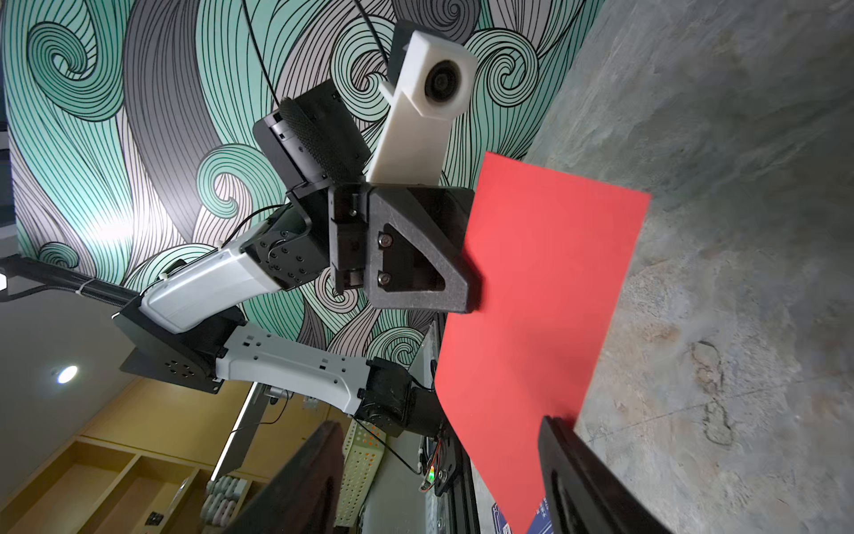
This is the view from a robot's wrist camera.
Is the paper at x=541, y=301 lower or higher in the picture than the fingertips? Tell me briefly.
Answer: The paper at x=541, y=301 is higher in the picture.
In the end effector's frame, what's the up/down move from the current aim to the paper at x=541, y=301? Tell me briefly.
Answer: Target offset 0.033 metres up.
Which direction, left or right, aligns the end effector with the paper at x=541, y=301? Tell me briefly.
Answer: Looks like right.
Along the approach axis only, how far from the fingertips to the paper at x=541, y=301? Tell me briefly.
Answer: Approximately 0.022 metres.
